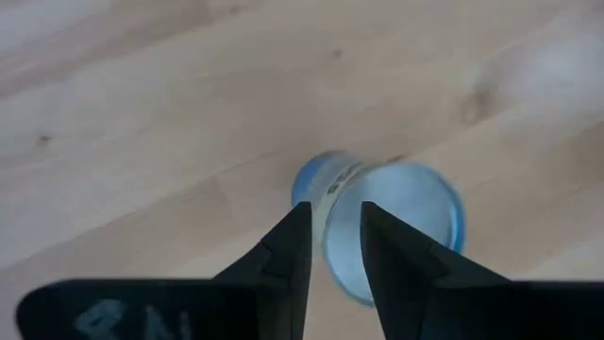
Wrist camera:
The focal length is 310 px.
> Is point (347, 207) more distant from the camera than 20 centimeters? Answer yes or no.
No.
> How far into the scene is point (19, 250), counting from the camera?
19.8 centimeters.
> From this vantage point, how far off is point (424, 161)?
Its depth is about 24.3 centimeters.
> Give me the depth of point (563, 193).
Estimated at 27.2 centimeters.
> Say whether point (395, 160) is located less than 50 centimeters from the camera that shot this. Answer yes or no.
Yes.
